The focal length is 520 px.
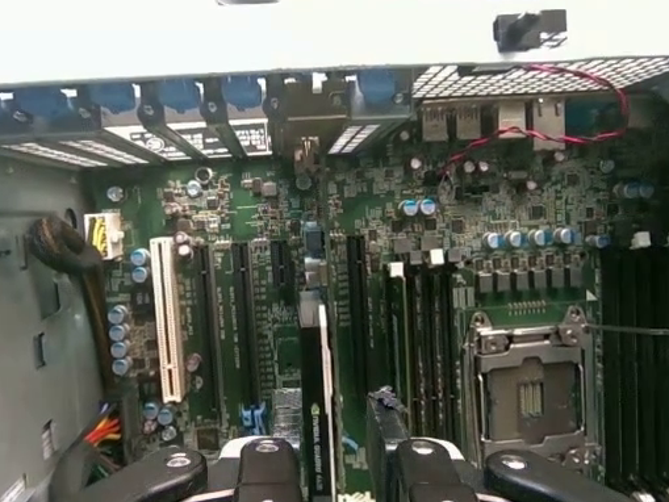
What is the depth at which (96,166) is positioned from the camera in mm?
256

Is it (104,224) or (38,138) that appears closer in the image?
(38,138)

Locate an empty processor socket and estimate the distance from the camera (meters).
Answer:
[530,390], 0.297 meters

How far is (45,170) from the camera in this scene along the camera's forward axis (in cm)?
22.6

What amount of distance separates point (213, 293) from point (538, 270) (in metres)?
0.179

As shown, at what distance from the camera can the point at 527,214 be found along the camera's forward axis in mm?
292

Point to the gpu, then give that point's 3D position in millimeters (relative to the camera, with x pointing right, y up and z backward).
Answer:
(316, 413), at (-7, -62, -199)

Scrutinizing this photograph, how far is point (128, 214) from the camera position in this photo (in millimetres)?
271

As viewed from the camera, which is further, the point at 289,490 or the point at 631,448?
the point at 631,448

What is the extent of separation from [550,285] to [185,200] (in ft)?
0.673

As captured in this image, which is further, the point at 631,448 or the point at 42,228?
the point at 631,448

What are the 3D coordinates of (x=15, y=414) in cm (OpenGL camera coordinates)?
(-12.2, -6.3, -19.2)

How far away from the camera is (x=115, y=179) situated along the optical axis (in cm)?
26.9

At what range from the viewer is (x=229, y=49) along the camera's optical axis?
126mm

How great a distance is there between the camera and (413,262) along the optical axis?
0.880ft

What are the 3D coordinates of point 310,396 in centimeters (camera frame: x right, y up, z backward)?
(-0.9, -5.6, -20.0)

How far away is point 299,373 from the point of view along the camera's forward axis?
0.938 ft

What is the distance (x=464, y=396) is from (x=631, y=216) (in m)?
0.139

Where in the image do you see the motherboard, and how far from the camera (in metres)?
(418, 228), 0.285 metres

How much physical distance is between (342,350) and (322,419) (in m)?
0.085
